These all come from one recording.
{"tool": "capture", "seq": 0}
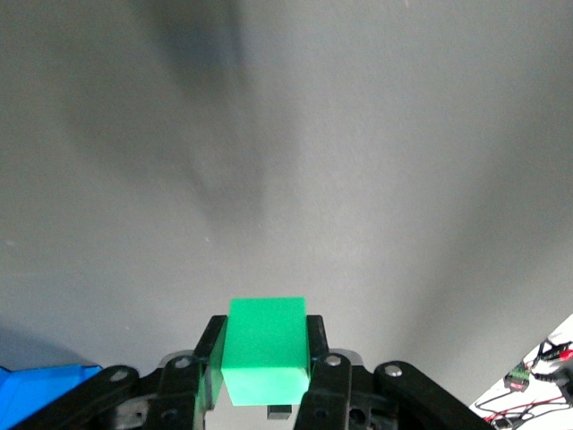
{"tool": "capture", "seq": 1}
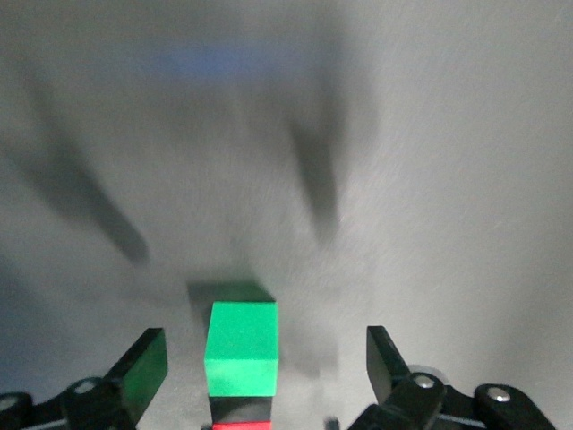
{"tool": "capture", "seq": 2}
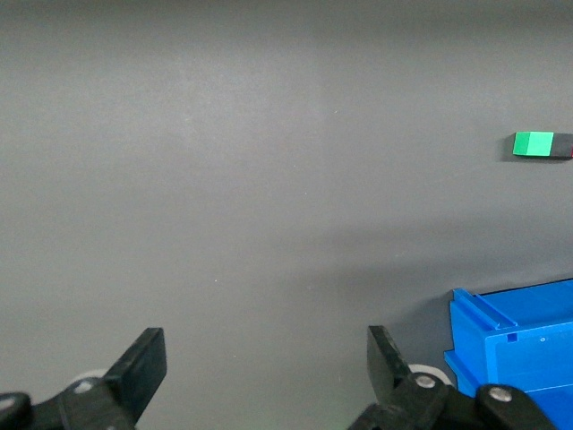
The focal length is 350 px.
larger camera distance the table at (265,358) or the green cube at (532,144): the table
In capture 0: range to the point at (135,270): 12.6 inches
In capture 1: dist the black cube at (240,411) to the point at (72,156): 5.8 inches
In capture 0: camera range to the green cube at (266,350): 5.3 inches
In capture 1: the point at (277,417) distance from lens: 10.8 inches
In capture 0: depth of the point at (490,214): 11.3 inches
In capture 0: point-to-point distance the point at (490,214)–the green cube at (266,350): 9.4 inches
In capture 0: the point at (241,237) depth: 11.6 inches
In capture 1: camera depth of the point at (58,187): 5.4 inches
